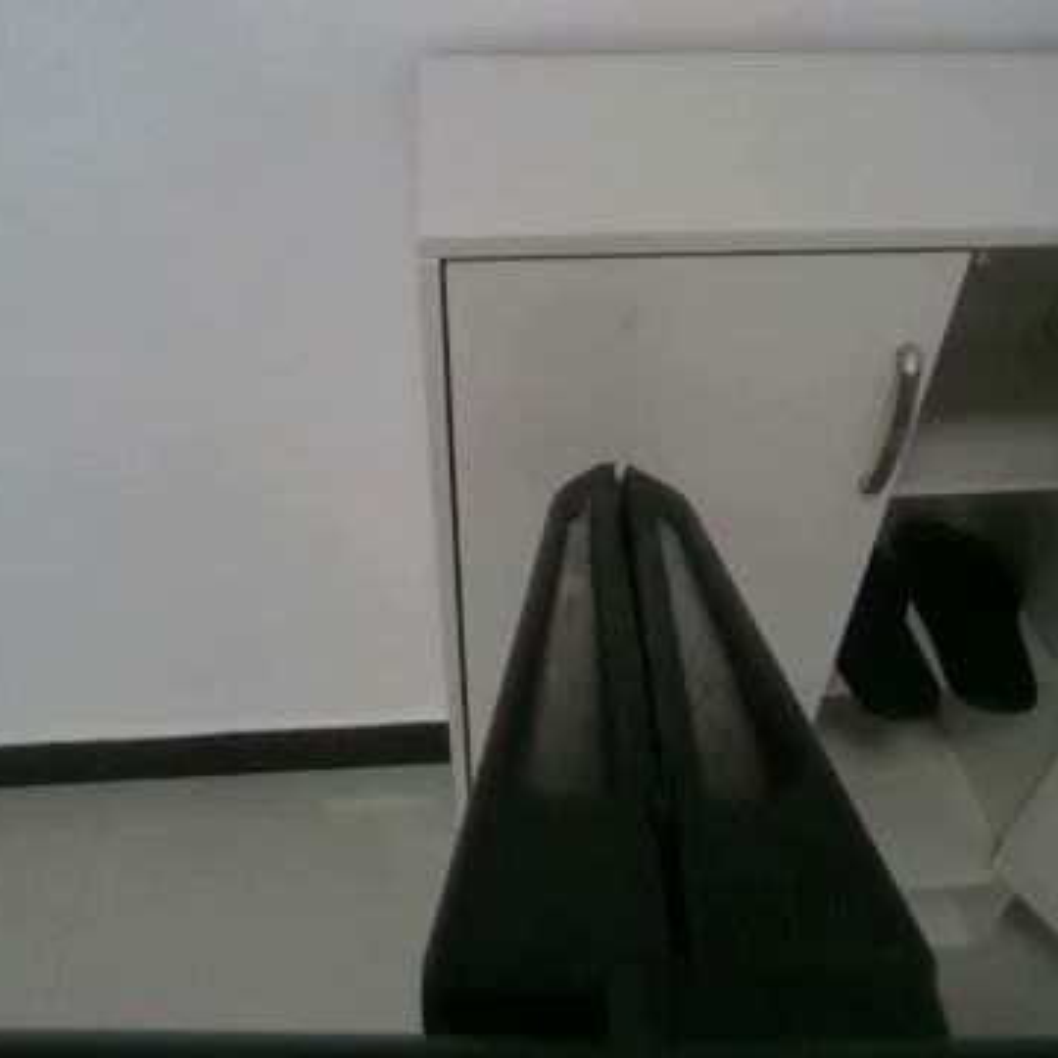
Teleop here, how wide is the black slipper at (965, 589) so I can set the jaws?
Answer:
9.4 centimeters.
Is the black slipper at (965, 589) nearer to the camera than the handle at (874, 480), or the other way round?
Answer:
The handle.
